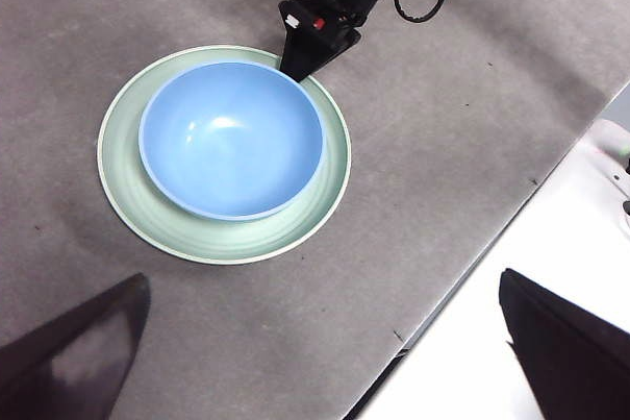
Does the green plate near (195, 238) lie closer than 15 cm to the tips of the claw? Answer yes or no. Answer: no
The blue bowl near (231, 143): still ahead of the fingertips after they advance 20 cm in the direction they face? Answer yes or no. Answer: yes
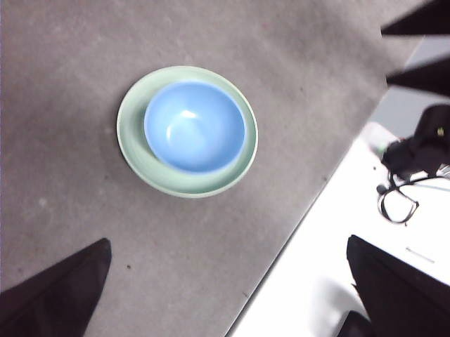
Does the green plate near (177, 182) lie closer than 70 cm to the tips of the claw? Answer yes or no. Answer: yes
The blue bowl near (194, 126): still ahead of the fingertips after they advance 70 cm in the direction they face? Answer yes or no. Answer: no
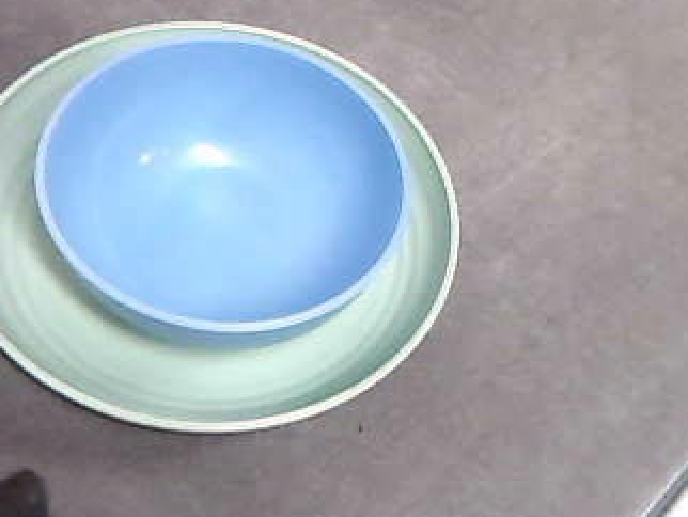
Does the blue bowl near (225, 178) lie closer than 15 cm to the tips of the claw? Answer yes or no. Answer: no
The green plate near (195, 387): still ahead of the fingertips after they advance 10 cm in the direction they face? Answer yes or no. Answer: yes
